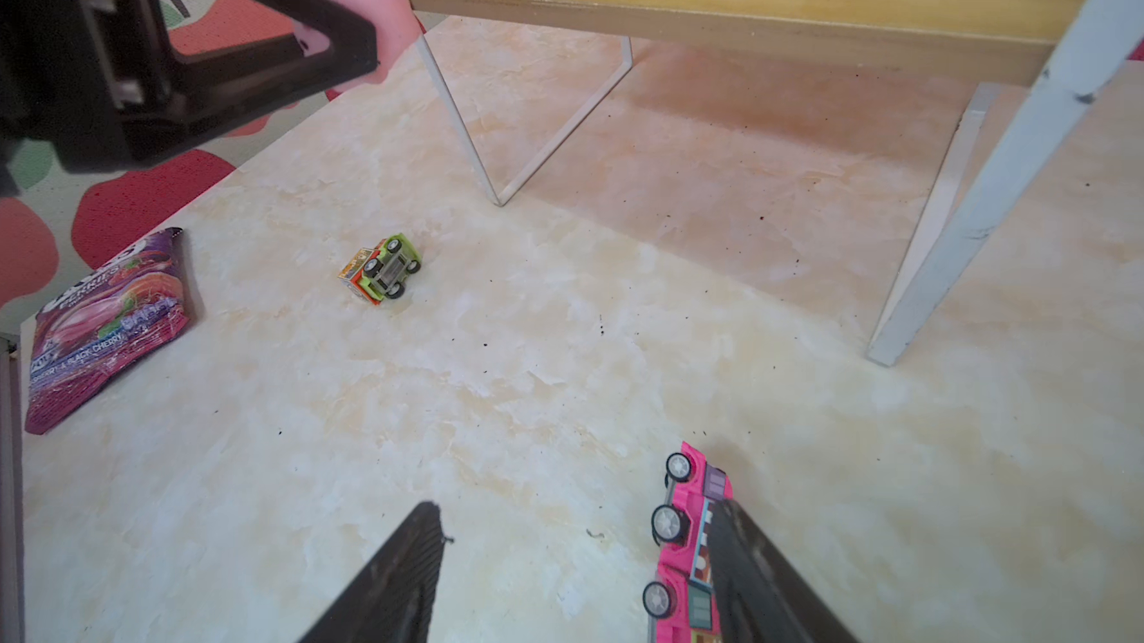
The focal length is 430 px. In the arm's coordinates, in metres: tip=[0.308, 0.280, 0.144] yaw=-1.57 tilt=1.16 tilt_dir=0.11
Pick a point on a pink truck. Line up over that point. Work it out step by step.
Pink truck: pixel (683, 551)
Going straight down, the gripper lands at: (640, 597)
Error right in the image: about 0.021 m
Error up in the image: about 0.012 m
Image right, in the arm's axes = (cos(yaw), sin(yaw)) = (cos(-1.57), sin(-1.57)) = (0.001, -1.000)
Image up, in the arm's axes = (-sin(yaw), cos(yaw)) = (1.000, 0.001)
Move = error right * image right + error up * image up = 0.021 * (0.001, -1.000) + 0.012 * (1.000, 0.001) = (0.012, -0.021) m
Target = tip + move = (0.308, 0.280) + (0.012, -0.021) = (0.320, 0.259) m
Distance to move = sqrt(0.012^2 + (-0.021)^2) = 0.024 m
Lined up before moving (within 0.02 m)? 0.024 >= 0.02, so no
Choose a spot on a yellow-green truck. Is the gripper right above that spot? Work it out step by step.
Yellow-green truck: pixel (384, 268)
Going straight down, the gripper lands at: (640, 597)
Error right in the image: about -0.173 m
Error up in the image: about 0.192 m
Image right, in the arm's axes = (cos(yaw), sin(yaw)) = (cos(-1.57), sin(-1.57)) = (0.001, -1.000)
Image up, in the arm's axes = (-sin(yaw), cos(yaw)) = (1.000, 0.001)
Move = error right * image right + error up * image up = -0.173 * (0.001, -1.000) + 0.192 * (1.000, 0.001) = (0.192, 0.173) m
Target = tip + move = (0.308, 0.280) + (0.192, 0.173) = (0.500, 0.453) m
Distance to move = sqrt(0.192^2 + 0.173^2) = 0.258 m
Lined up (within 0.02 m)? 0.258 >= 0.02, so no
